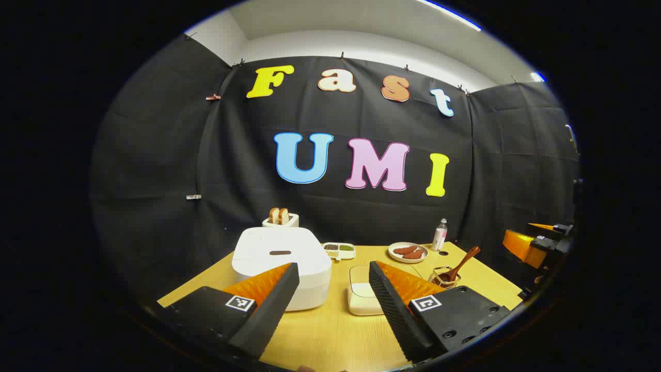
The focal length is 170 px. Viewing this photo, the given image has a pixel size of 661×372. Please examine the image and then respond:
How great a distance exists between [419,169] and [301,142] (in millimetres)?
678

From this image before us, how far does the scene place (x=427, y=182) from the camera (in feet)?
2.728

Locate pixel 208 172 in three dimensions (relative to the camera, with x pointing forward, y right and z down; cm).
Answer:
(78.7, -73.8, -11.7)

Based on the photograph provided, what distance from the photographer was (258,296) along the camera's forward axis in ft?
0.246

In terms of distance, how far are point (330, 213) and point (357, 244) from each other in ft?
0.845

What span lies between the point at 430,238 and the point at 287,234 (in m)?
0.852

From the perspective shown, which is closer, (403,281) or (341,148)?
(403,281)

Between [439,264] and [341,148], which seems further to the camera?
[341,148]

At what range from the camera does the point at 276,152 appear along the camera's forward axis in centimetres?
86.2

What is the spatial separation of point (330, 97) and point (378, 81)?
347 millimetres

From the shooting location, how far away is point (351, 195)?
86.8cm

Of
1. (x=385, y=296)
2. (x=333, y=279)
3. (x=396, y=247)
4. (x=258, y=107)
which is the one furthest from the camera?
(x=258, y=107)

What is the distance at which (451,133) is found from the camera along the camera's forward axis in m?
0.778

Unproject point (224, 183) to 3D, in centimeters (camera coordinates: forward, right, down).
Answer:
(83.7, -63.3, -4.3)

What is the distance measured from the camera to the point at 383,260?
0.633 m

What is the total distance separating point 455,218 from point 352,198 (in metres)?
0.708

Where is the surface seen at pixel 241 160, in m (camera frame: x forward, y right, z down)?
(0.825, -0.509, -0.187)

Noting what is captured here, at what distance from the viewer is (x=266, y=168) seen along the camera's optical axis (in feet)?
2.851

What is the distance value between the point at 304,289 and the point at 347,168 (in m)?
0.700

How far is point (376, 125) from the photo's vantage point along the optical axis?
0.832m

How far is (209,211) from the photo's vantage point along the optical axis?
2.627ft

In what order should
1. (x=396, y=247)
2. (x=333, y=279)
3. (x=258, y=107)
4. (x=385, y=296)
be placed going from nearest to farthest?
(x=385, y=296)
(x=333, y=279)
(x=396, y=247)
(x=258, y=107)

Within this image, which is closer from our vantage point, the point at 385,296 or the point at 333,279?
the point at 385,296
